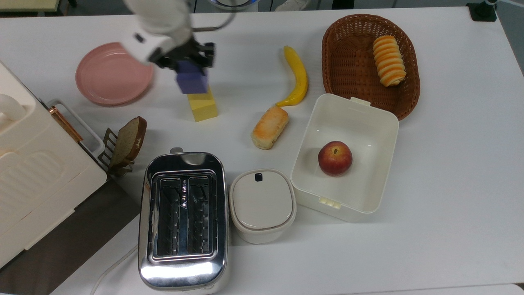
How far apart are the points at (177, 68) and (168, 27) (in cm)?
22.5
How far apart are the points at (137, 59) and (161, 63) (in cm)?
15.0
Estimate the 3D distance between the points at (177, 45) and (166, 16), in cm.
9.3
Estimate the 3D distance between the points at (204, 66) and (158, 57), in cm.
9.5
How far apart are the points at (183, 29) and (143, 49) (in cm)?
7.6
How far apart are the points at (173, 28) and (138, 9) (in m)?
0.072
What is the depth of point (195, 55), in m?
0.740
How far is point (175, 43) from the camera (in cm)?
63.9
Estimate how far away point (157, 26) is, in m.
0.587
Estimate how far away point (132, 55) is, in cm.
62.3
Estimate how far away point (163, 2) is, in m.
0.537
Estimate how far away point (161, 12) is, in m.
0.550
